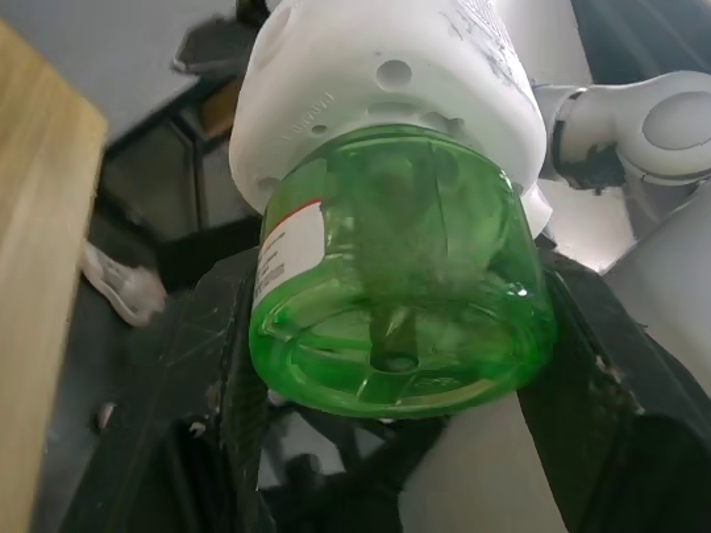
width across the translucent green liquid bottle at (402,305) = 0.038 m
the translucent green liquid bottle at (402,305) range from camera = 0.062 m
